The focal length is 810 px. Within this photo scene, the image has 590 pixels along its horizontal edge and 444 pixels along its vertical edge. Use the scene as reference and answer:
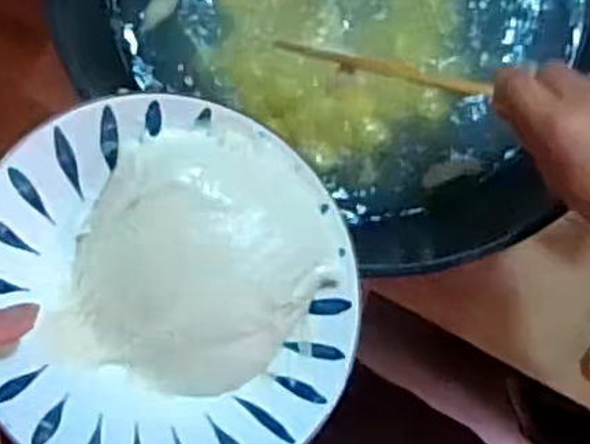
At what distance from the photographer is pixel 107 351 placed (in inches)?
16.50

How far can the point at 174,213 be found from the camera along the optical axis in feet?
1.30

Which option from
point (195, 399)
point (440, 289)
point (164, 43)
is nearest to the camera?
point (195, 399)

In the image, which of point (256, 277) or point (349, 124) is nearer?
point (256, 277)

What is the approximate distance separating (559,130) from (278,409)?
19.9 centimetres

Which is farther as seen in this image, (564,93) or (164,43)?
(164,43)

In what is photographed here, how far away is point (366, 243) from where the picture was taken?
1.815ft

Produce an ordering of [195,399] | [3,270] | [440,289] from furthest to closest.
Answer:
[440,289] → [195,399] → [3,270]

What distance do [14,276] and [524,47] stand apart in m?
0.37

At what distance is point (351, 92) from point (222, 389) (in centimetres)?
22.5

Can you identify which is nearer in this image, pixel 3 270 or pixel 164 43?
pixel 3 270

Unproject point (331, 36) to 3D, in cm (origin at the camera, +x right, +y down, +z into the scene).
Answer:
(2.5, -12.4, 55.0)

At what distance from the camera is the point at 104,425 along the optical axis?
39.0cm

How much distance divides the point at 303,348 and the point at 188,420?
7.0 centimetres

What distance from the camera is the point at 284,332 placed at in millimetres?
419

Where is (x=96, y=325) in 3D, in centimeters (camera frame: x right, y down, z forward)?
(-10.2, 5.3, 41.7)

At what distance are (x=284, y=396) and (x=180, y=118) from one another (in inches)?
5.98

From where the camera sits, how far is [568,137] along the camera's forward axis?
397 millimetres

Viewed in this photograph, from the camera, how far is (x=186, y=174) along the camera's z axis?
0.40 m

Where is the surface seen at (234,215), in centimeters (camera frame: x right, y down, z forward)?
(-3.0, -0.3, 40.3)

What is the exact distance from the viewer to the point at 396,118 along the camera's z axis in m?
0.56

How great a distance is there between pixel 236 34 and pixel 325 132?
0.09m

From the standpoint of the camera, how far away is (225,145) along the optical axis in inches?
16.29
